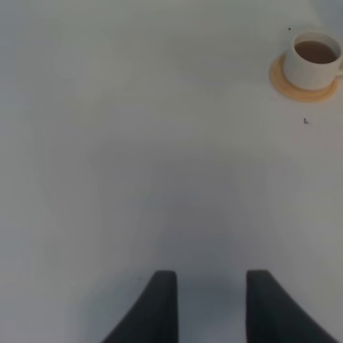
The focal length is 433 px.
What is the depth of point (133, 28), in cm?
51.5
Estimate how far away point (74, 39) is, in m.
0.499
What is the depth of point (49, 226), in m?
0.376
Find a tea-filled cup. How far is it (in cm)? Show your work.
Position in the image: (313, 58)
Endpoints: (307, 89), (333, 37)
Size in pixels = √((333 − 307)² + (89 − 37)²) = 58 px
True size ≈ 5.9 cm
Depth = focal length × true size ÷ size in pixels = 433 × 5.9 ÷ 58 = 44.0 cm
